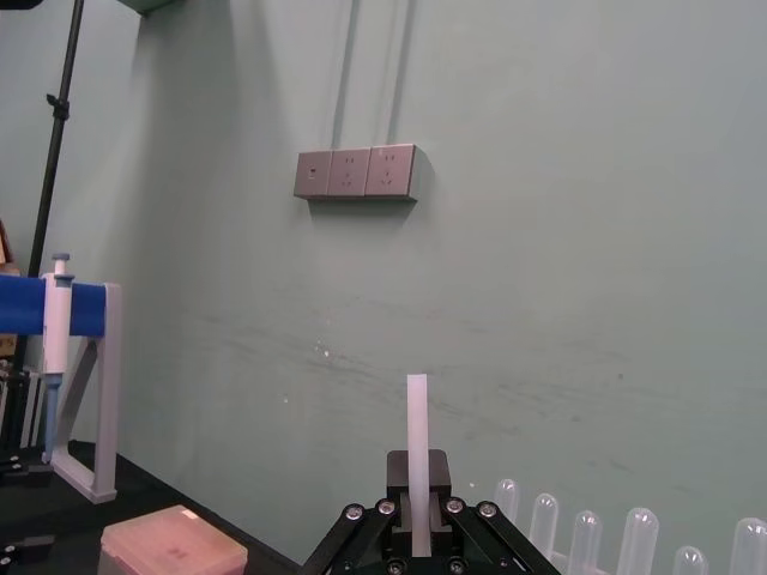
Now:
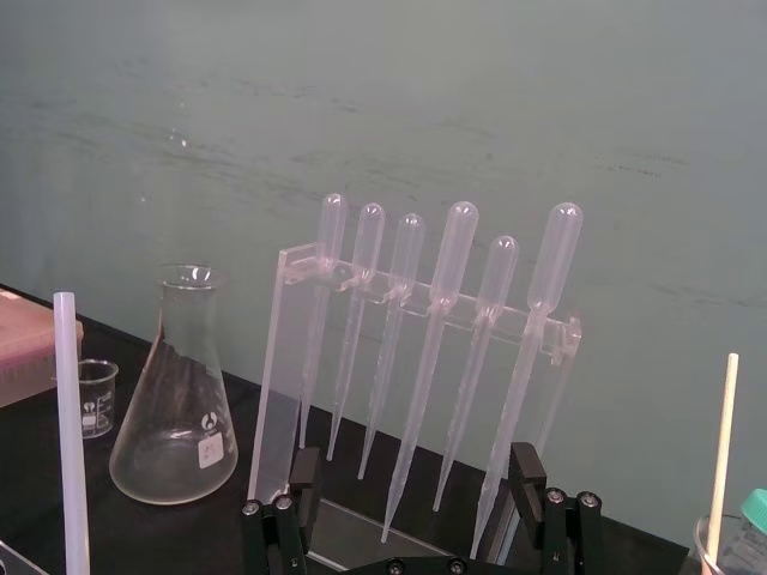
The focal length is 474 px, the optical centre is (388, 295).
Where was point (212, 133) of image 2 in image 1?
[352, 346]
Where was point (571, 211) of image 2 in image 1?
[759, 529]
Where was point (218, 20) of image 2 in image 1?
[363, 257]
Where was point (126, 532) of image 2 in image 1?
out of view
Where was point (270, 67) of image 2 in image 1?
[405, 293]
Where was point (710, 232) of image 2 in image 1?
out of view
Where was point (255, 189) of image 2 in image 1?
[388, 397]
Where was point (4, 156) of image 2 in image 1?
[179, 358]
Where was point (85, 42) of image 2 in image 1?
[257, 273]
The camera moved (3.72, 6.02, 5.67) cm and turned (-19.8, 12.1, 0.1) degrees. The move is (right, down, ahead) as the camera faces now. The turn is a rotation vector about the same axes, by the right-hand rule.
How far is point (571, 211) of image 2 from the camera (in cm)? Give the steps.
In image 1: (759, 529)
Lens distortion: small
Without the rotation = (759, 529) rotated by (19.8, -12.1, -0.1) degrees = (595, 333)
Disparity in y = 333 - 211 = 122 px
Pixels from centre = 333 - 295 = 38 px
Depth = (focal length × move down - pixels from centre × move ahead) / disparity = (474 × 6.02 - 38 × 5.67) / 122 = (2853.48 - 215.46) / 122 = 2638.02 / 122 = 21.6 cm
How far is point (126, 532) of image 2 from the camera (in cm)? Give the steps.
In image 1: out of view, so can't triangulate
Depth by eye ≈ 29.1 cm
